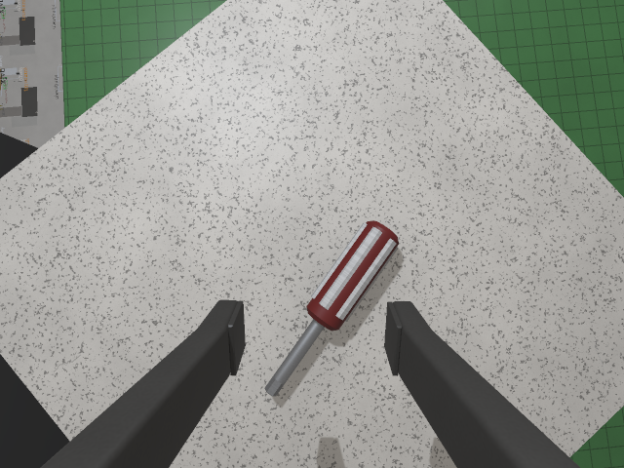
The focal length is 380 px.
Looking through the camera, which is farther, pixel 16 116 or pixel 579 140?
pixel 16 116

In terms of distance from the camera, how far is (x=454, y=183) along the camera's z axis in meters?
0.269

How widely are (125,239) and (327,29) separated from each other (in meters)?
0.207

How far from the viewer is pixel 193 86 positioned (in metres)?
0.277

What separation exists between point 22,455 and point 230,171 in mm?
689

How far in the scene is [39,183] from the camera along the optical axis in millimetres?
273

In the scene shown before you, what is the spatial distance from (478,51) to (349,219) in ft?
0.512

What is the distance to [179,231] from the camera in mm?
269

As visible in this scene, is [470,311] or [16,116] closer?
[470,311]

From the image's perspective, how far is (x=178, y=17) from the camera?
0.282 metres

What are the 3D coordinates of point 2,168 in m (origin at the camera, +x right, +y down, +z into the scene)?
(-0.513, -0.109, 0.655)

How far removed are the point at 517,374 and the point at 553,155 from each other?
15.7 centimetres

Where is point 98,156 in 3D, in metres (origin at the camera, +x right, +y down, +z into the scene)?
(-0.149, -0.054, 0.274)

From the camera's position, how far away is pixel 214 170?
0.272 meters

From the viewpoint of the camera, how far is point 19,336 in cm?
26.5

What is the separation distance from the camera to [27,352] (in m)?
0.264
